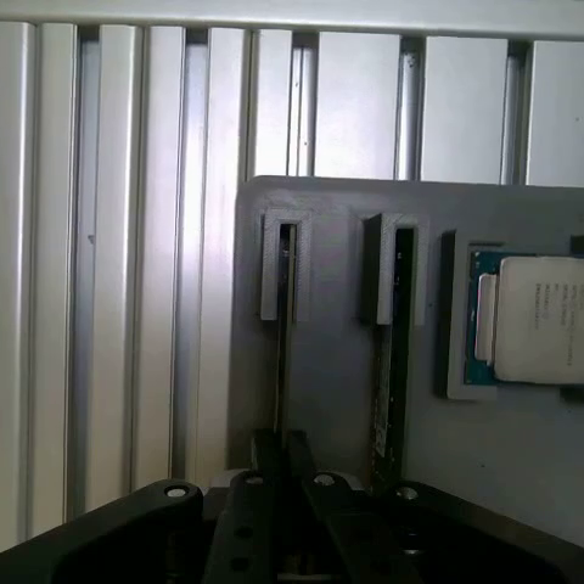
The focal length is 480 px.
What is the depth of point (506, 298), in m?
0.155
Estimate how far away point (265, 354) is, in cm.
17.0
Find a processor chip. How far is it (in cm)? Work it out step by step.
Position in the image: (548, 313)
Opposite edges: (545, 383), (549, 257)
Span in the image = sqrt((549 - 545)**2 + (383 - 257)**2) = 126 px
Real span ~ 4.2 cm
Distance = focal length * real span / span in the image = 480 * 4.2 / 126 = 16.0 cm
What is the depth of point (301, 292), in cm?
14.6
